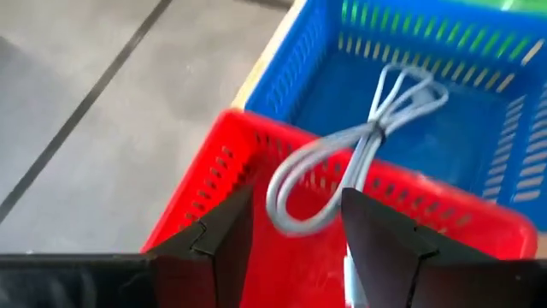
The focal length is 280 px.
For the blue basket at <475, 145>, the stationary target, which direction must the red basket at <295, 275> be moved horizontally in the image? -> right
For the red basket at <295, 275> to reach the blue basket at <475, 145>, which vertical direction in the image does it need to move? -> up
